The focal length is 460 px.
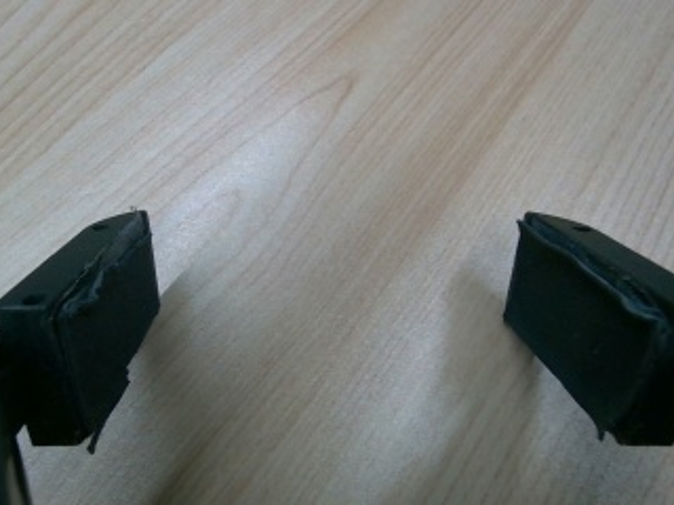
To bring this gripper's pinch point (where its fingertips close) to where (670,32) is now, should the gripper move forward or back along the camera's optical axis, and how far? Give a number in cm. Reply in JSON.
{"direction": "forward", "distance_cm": 3.4}

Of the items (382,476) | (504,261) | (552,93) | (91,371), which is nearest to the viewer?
(91,371)

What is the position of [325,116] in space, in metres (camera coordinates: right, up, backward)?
(-0.003, 0.036, -0.123)

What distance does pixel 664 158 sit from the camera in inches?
4.94

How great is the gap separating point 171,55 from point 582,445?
5.47 inches

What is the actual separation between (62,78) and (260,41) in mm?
57

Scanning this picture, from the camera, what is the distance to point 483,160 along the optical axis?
121 mm

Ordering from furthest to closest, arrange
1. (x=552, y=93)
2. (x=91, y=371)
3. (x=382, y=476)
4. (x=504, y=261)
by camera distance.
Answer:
(x=552, y=93) > (x=504, y=261) > (x=382, y=476) > (x=91, y=371)

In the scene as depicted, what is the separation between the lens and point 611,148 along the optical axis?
126mm

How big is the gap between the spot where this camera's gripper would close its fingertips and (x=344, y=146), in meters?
0.030

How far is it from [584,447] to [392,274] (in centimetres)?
5.1

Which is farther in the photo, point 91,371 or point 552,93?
point 552,93

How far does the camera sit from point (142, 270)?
0.079 metres

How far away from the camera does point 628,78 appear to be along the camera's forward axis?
5.37 inches

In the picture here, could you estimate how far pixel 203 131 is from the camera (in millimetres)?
118

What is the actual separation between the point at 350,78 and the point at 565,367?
91mm

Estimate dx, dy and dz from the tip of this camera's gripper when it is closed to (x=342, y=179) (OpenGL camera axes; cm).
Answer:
(0.0, 2.0, -0.3)

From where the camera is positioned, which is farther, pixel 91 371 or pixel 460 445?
pixel 460 445

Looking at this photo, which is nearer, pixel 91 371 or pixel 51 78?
pixel 91 371

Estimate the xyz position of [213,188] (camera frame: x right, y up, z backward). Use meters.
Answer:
(-0.031, 0.016, -0.111)

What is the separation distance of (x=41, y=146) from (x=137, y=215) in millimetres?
53

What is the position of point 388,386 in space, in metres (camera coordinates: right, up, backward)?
(0.010, -0.027, -0.095)

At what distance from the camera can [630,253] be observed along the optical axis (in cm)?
7.7

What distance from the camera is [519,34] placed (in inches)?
5.54

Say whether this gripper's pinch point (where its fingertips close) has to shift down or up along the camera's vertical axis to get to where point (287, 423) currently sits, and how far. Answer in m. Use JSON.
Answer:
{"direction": "down", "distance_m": 0.032}

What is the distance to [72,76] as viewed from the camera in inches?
4.81
